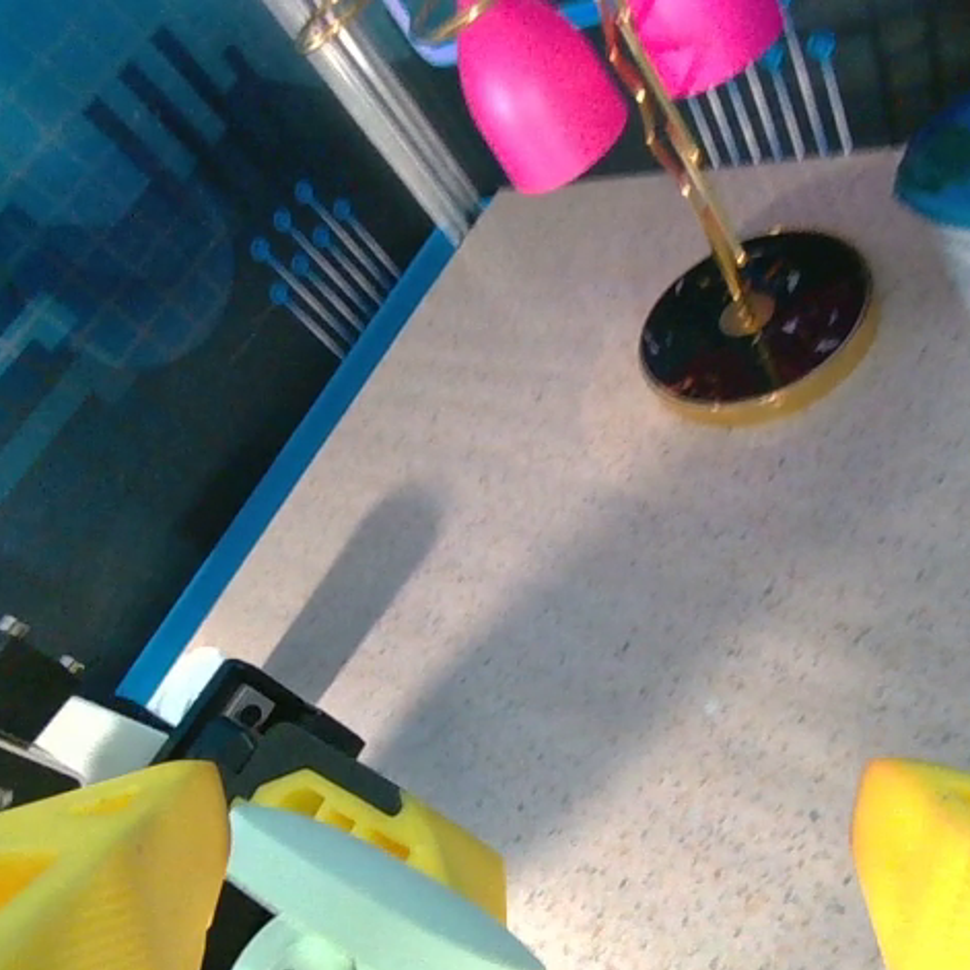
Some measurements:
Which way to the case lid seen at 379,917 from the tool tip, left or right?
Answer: For the case lid seen at 379,917, it's left.
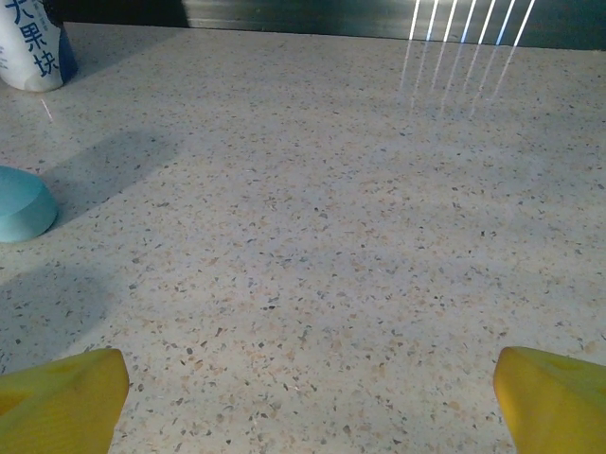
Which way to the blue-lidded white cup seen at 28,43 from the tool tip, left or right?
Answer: For the blue-lidded white cup seen at 28,43, it's left.
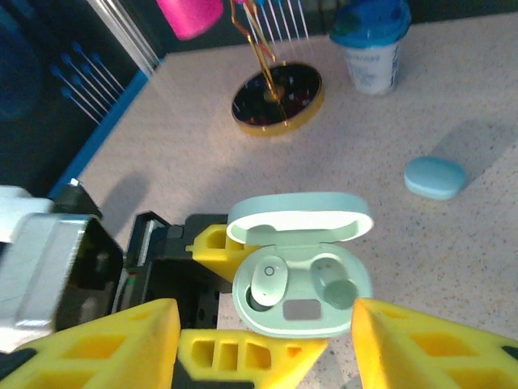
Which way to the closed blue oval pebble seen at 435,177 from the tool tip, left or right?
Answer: For the closed blue oval pebble seen at 435,177, it's right.
